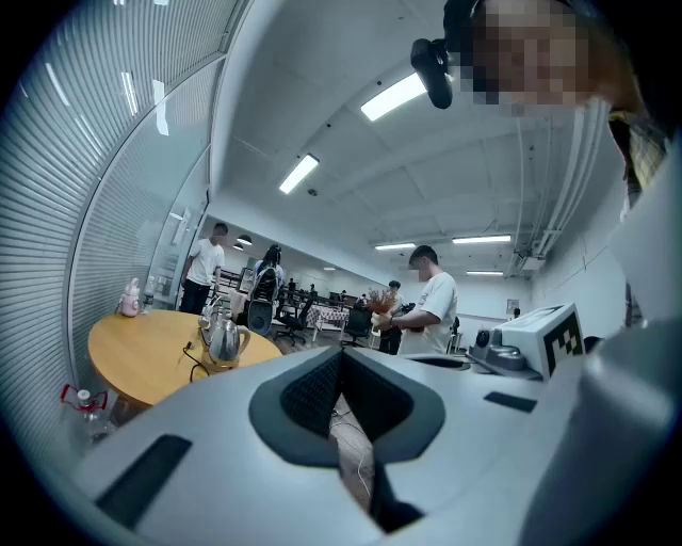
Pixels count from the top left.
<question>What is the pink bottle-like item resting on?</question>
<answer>The pink bottle-like item is on the round wooden-topped table.</answer>
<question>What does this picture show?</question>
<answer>A fisheye view of a bright indoor workspace with several people, a round wooden-topped table, office chairs, and pale robot or gripper parts in the foreground.</answer>
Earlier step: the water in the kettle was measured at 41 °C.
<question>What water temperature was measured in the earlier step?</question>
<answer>41 °C</answer>
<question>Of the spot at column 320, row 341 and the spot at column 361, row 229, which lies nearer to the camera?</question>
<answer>spot at column 320, row 341</answer>
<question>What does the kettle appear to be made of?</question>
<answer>Shiny metal</answer>
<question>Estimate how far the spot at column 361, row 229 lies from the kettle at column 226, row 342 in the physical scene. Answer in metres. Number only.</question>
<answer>5.53</answer>
